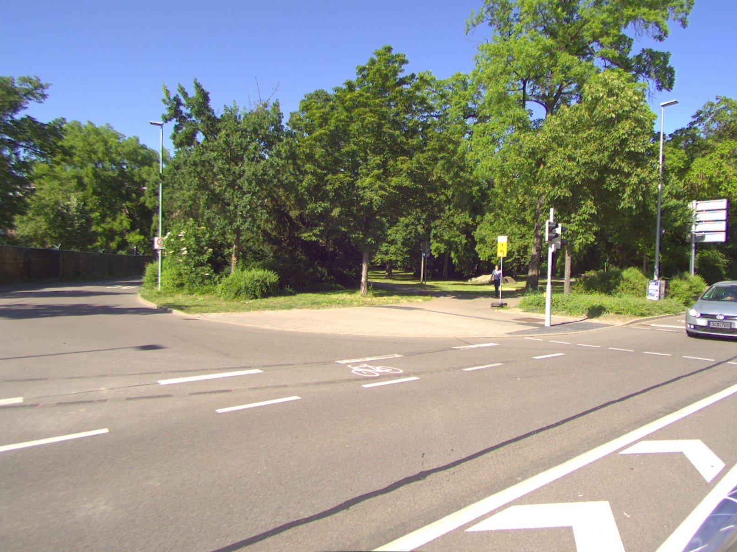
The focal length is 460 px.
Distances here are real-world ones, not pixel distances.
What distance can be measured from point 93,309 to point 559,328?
1533 cm

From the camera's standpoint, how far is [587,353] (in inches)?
352

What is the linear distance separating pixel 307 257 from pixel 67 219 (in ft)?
84.9

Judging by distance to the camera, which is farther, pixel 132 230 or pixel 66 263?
pixel 132 230

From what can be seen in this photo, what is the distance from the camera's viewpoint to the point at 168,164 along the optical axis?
2024cm

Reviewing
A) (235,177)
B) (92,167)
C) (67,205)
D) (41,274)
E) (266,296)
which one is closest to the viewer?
(266,296)

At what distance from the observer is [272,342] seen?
32.1ft

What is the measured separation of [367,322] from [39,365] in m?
8.10

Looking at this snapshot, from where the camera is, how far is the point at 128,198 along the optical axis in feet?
190

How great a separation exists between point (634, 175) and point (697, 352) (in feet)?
32.0

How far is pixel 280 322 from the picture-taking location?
13147 mm

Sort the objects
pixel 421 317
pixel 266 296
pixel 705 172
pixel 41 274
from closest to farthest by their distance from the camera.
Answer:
1. pixel 421 317
2. pixel 266 296
3. pixel 705 172
4. pixel 41 274

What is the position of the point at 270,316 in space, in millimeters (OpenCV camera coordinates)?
(-3103, 1249, 14556)

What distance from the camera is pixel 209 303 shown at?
18.0 meters

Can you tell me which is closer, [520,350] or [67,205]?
[520,350]

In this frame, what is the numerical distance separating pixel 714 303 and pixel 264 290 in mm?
16316

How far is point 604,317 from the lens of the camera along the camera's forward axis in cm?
1564

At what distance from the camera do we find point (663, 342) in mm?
10436

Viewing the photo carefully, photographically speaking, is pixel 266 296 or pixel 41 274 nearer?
pixel 266 296

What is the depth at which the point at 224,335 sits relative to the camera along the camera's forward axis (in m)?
10.6

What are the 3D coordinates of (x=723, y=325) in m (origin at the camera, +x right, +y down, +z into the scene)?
(8.69, 1.18, 11.15)

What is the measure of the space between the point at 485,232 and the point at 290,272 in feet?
107

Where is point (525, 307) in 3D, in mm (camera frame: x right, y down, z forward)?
(6434, 1228, 18680)
